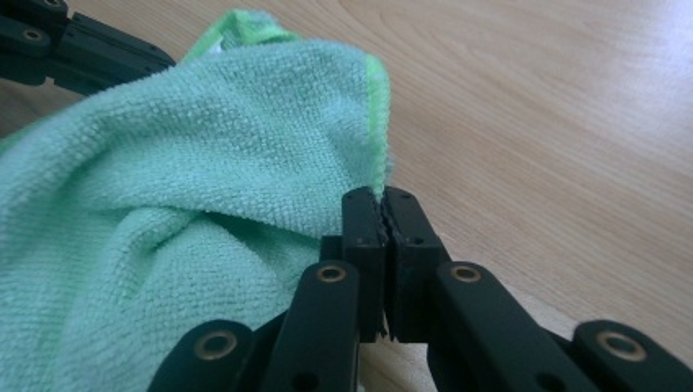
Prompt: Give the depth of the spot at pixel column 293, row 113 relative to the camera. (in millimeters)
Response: Approx. 112 mm.

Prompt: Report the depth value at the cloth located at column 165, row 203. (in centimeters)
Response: Approx. 10.0 cm.

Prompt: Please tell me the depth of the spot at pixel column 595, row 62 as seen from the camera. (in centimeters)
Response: Approx. 16.5 cm.

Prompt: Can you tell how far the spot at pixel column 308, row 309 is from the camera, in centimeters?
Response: Approx. 6.0 cm.

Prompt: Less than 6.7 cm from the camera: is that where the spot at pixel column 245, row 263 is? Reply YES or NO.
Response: NO.

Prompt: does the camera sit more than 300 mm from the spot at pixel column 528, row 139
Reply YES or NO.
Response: NO.

